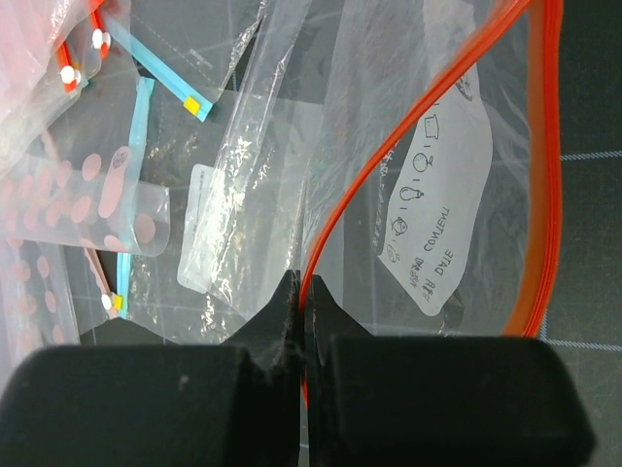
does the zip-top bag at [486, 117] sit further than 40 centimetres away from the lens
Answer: no
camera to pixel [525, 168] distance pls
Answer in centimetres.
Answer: Approximately 23 centimetres.
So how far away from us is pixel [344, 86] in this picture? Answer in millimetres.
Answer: 248 millimetres or so.
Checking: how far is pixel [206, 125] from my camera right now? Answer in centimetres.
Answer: Around 31 centimetres.
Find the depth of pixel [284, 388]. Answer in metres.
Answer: 0.05 metres.
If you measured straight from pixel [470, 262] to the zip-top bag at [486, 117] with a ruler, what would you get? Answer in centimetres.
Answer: Around 9 centimetres, point to point.
